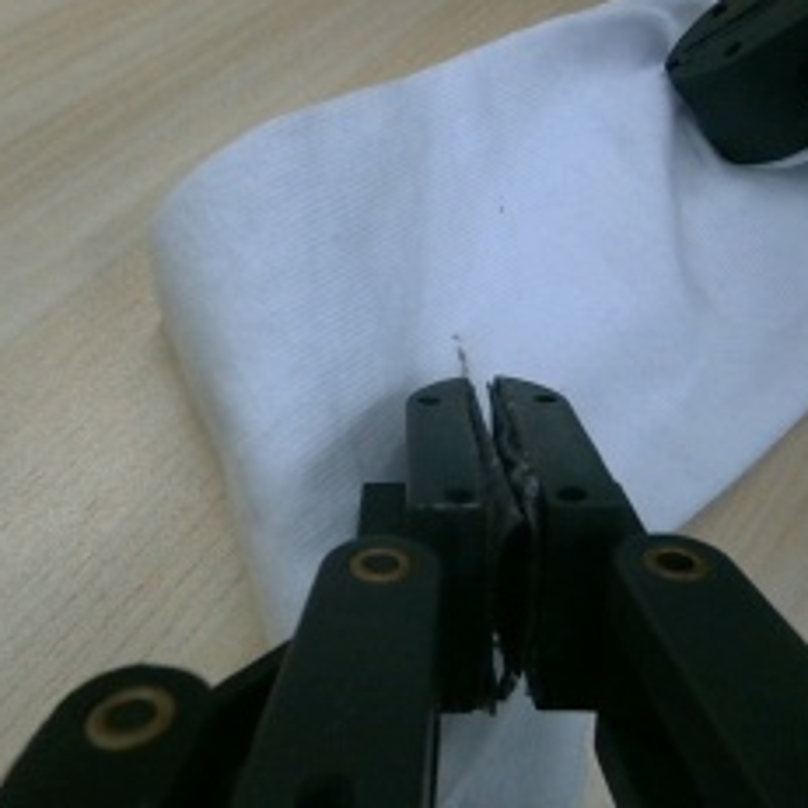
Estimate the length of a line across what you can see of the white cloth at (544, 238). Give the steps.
Actual span: about 7.3 cm
Endpoints: (479, 49), (640, 515)
Span in pixels = sqrt((640 - 479)^2 + (515 - 49)^2) = 493 px
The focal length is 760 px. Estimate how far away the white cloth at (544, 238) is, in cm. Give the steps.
Depth = focal length * actual span / span in pixels = 760 * 7.3 / 493 = 11.3 cm
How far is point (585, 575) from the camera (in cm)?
7.2
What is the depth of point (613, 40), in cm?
13.6
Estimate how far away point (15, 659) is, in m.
0.100
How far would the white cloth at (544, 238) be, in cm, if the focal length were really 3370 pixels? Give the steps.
Depth = focal length * actual span / span in pixels = 3370 * 7.3 / 493 = 49.9 cm
